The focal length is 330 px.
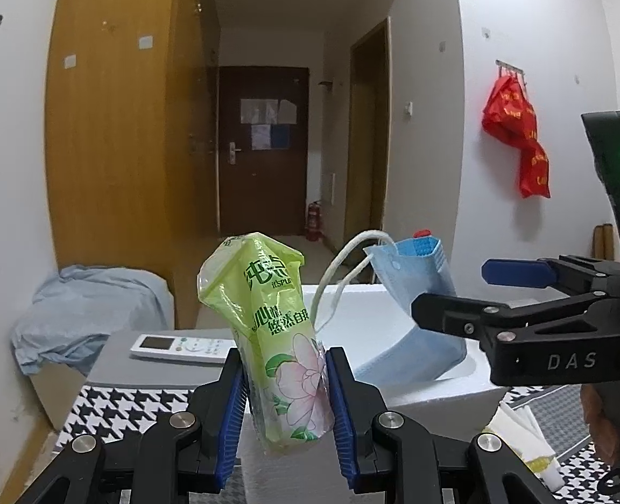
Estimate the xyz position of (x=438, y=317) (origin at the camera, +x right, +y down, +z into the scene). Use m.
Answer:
(0.064, 0.032, 0.153)

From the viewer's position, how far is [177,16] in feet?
3.703

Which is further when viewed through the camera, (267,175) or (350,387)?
(267,175)

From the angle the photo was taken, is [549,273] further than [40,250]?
No

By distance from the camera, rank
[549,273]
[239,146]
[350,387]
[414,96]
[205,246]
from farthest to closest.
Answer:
1. [239,146]
2. [205,246]
3. [414,96]
4. [549,273]
5. [350,387]

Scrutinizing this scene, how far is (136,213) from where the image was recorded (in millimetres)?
1246

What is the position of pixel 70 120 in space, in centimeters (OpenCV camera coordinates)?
(-99.5, -58.2, 105.5)

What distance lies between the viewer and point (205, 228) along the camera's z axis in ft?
8.307

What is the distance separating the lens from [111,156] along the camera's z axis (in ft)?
3.774

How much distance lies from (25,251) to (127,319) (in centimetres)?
56.4

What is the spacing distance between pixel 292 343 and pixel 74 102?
1513 millimetres

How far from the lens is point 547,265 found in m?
0.183

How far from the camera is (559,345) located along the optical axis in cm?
8.7

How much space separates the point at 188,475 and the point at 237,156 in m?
3.846

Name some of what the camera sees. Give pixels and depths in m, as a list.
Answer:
- white remote (181,348): 0.445 m
- green tissue pack (277,328): 0.098 m
- white foam box (439,395): 0.171 m
- mask (426,352): 0.184 m

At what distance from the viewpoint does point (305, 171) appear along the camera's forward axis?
12.630 feet

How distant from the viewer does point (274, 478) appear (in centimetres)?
17.3

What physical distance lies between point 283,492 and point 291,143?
3818 mm
